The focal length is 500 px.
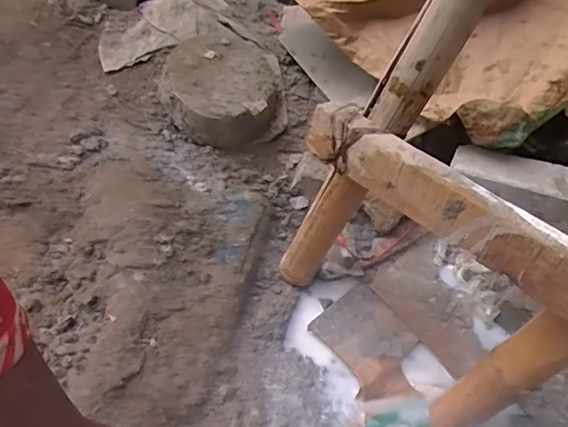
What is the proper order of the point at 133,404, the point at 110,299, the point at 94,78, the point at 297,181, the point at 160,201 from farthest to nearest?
the point at 94,78 → the point at 297,181 → the point at 160,201 → the point at 110,299 → the point at 133,404

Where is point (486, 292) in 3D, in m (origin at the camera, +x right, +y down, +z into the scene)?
(0.321, 0.124, 0.784)

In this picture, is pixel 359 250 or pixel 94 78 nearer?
pixel 359 250

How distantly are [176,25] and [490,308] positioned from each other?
2.486 ft

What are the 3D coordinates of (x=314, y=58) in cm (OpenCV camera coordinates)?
(6.0, -30.2, 96.9)

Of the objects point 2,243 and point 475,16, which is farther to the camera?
point 2,243

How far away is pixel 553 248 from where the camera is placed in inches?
16.95

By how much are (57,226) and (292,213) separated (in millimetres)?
370

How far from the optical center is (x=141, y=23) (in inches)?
39.33

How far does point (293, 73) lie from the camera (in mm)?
1000

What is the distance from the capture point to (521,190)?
2.438 ft

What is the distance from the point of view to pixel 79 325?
643 mm

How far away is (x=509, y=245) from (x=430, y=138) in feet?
1.61

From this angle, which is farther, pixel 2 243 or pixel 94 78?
pixel 94 78

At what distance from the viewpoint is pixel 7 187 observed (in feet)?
2.74

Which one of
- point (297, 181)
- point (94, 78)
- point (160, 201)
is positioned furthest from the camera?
point (94, 78)

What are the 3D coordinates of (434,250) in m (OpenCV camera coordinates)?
(0.249, 0.061, 0.819)

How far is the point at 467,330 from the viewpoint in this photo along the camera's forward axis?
0.74 metres

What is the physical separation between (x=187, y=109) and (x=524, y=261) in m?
0.56

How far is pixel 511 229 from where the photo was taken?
0.45 meters

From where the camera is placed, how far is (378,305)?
0.75 m

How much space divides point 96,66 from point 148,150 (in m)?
0.29

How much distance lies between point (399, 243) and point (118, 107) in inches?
21.44
